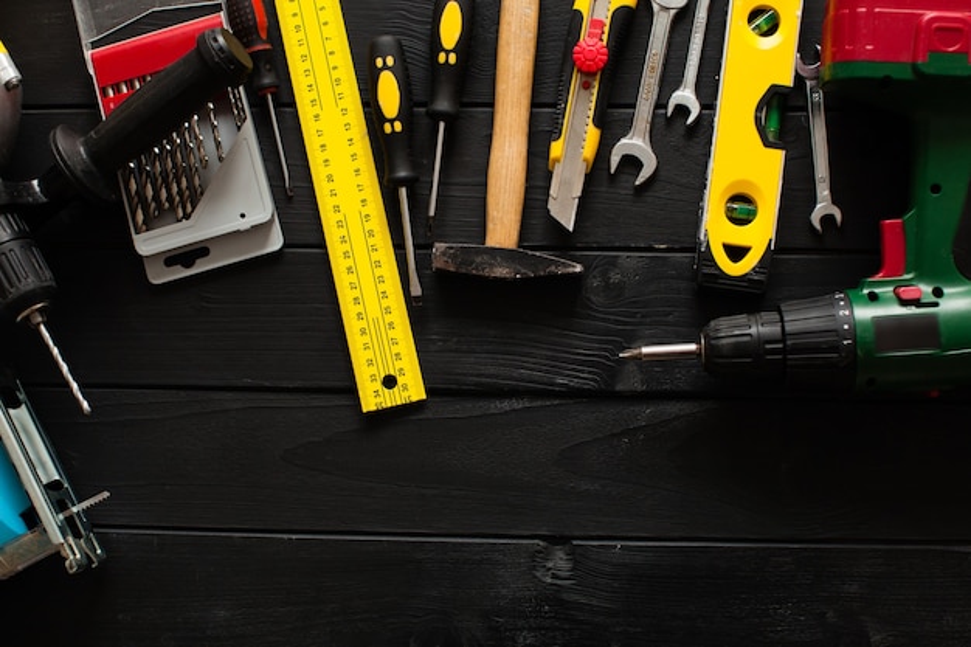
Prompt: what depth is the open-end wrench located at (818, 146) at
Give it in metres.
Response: 0.909

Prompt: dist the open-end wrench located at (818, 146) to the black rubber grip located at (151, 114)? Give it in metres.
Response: 0.401

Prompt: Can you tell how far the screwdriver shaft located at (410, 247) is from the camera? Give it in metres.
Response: 0.918

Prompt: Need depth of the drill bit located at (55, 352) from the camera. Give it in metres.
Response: 0.889

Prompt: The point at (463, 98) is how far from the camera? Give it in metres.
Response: 0.924

